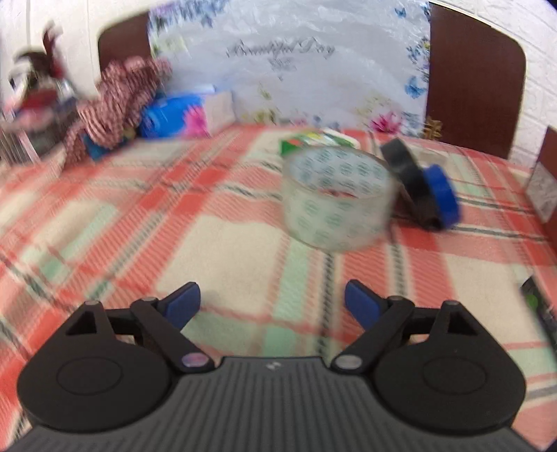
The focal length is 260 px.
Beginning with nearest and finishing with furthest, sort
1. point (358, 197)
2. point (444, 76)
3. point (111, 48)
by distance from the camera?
point (358, 197) < point (444, 76) < point (111, 48)

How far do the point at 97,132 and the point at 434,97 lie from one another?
516 mm

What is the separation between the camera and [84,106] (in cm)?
29.6

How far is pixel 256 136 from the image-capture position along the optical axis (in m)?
0.347

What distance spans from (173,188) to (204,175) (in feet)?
0.121

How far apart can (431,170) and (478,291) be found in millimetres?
105

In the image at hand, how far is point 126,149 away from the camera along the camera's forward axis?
1.157ft

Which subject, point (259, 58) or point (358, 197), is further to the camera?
point (259, 58)

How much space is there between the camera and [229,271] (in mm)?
166

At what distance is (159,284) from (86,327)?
85 mm

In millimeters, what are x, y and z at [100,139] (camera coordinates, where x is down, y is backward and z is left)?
(-123, -300, 247)

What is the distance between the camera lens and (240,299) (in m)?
0.149

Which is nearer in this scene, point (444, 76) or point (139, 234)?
point (139, 234)

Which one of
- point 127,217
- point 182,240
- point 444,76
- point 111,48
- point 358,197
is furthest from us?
point 111,48

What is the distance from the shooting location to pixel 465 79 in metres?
0.281

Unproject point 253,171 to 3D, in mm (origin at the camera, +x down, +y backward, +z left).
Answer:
(-56, -267, 19)

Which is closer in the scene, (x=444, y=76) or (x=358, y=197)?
(x=358, y=197)

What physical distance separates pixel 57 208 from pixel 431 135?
56.0 centimetres

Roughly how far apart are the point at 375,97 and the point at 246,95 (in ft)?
0.691

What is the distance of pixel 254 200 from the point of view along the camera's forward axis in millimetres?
227

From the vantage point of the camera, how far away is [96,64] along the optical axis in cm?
40.5

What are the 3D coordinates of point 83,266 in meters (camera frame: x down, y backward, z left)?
(0.034, -0.167, 0.152)

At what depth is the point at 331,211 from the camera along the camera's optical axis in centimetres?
16.3
